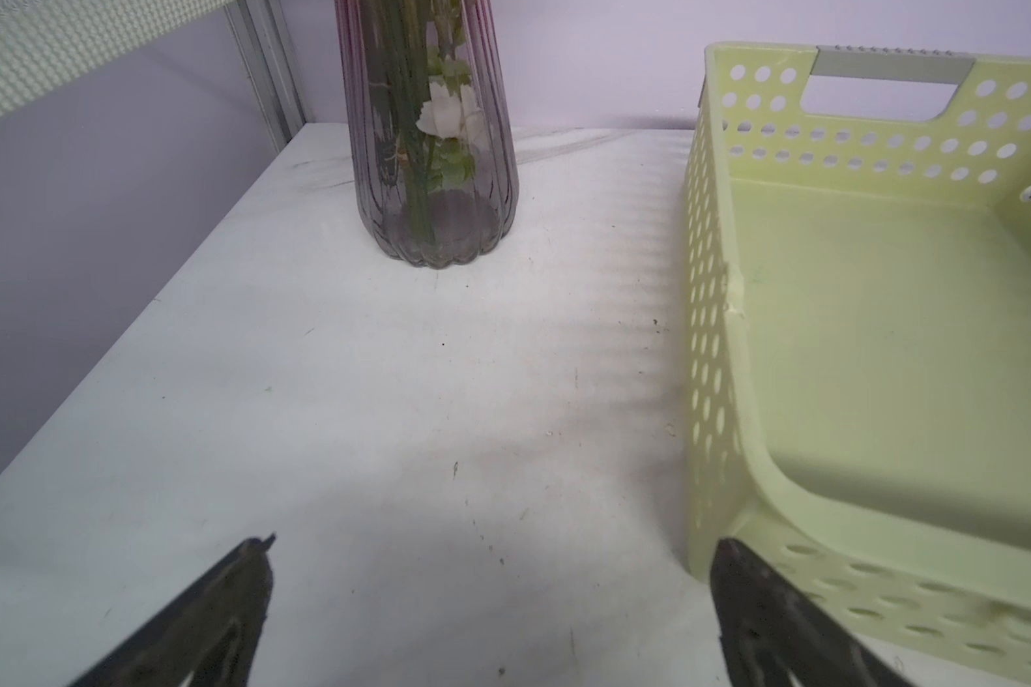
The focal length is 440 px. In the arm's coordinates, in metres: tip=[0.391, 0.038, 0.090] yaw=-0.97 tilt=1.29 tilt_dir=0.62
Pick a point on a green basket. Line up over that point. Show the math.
Green basket: at (908, 397)
Spot straight below the gripper: (508, 650)
Error right in the picture ≈ 0.179 m
Error up in the picture ≈ 0.085 m
Picture right, in the arm's axes = (cos(yaw), sin(yaw)) = (cos(-0.97), sin(-0.97)) = (0.565, -0.825)
Picture up, in the arm's axes = (-sin(yaw), cos(yaw)) = (0.825, 0.565)
Move = error right * picture right + error up * picture up = 0.179 * (0.565, -0.825) + 0.085 * (0.825, 0.565) = (0.171, -0.100) m
New position = tip + move = (0.391, 0.038) + (0.171, -0.100) = (0.562, -0.062) m
Length of the move = sqrt(0.171^2 + (-0.100)^2) = 0.198 m
Lined up before moving (within 0.02 m)? 0.198 >= 0.02, so no
